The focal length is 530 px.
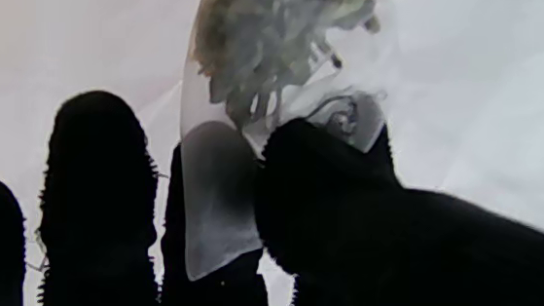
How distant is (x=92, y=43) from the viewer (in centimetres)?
37.1

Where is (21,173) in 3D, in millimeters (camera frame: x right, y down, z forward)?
(-163, 13, 325)

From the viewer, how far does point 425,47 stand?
0.389 metres

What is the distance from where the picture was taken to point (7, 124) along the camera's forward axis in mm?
337

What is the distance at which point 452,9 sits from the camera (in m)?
0.399

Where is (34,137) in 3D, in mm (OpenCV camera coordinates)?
(-158, -11, 337)

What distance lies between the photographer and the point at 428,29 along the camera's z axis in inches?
15.46

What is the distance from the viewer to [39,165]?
32.9cm

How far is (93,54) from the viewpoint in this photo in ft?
1.207

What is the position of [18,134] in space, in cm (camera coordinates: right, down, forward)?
(-16.9, -1.3, 33.6)

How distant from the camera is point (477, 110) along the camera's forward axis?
1.243 ft

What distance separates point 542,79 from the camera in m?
0.392

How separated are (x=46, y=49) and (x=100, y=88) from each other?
0.174 ft
